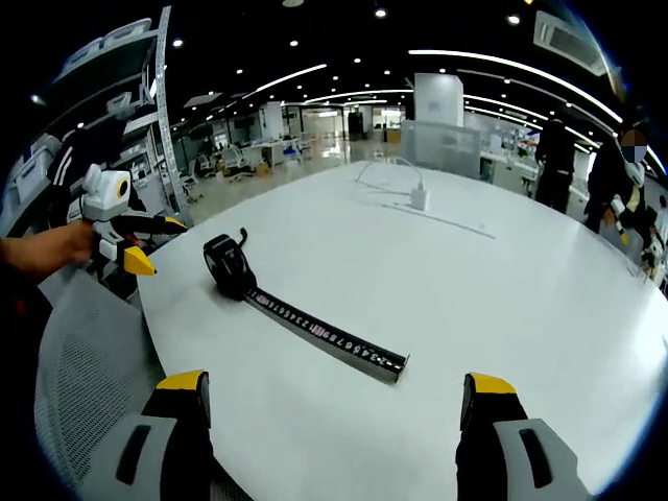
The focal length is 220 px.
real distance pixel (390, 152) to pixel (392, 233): 529.7 cm
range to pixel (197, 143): 419.3 cm
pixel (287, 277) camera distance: 33.9 cm
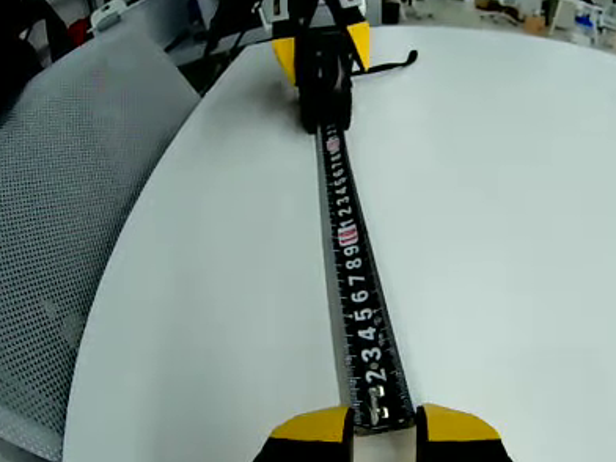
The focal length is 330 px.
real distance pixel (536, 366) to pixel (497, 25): 421.0 cm
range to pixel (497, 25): 287.8 cm
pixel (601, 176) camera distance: 19.2 cm
